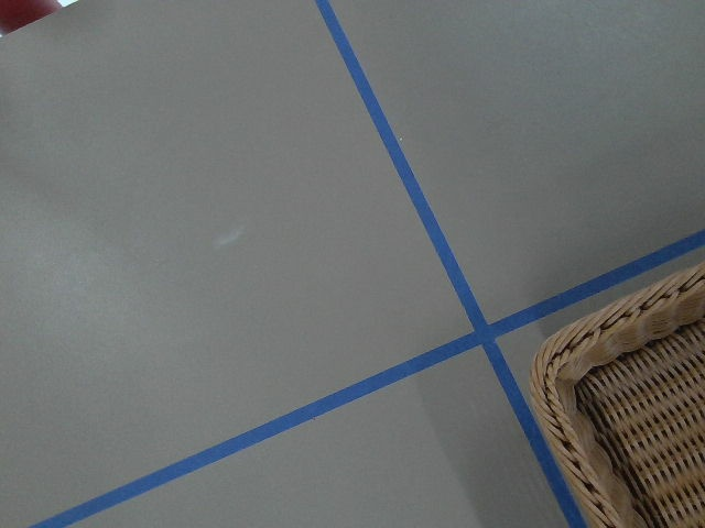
How far off is the point at (446, 209) from whoever took this picture? No need to be exact. The camera is 15 inches from the point at (446, 209).
Tell me if the point at (556, 383) is farther away than the point at (607, 98). No
distance the point at (607, 98) and the point at (73, 168)
No need to be exact. I get 17 inches.
Estimate the camera's range to the point at (464, 404). No need to be exact. 14 inches or so.
What's the z-distance of the point at (73, 168) from the camera? No need to be exact. I'd estimate 17 inches.
Tell me the distance from the viewpoint to the point at (575, 19). No need to be exact. Looks like 16 inches.
what is distance of the point at (328, 363) to the camera
No need to be exact. Roughly 15 inches.
